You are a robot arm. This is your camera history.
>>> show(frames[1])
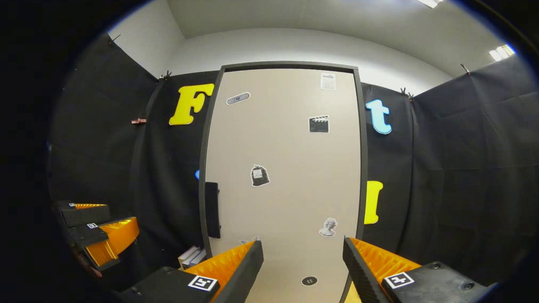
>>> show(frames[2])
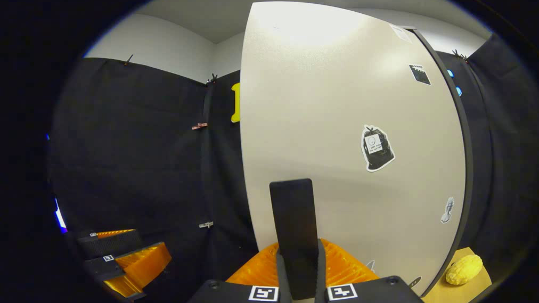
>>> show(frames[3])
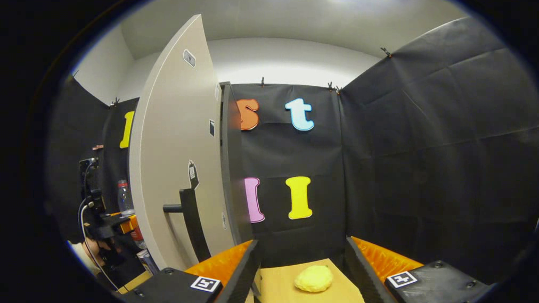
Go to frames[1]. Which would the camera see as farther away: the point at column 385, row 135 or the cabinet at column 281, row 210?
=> The point at column 385, row 135.
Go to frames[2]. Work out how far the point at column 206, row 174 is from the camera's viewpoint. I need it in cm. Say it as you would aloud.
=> Ninety-five centimetres.
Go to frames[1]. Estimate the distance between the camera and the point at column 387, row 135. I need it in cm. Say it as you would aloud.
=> Eighty centimetres.
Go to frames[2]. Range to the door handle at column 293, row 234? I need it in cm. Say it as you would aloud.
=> Eleven centimetres.
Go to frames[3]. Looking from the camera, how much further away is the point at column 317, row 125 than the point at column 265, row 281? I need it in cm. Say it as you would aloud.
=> Forty-eight centimetres.
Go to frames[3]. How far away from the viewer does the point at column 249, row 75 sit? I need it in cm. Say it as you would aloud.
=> One hundred nineteen centimetres.
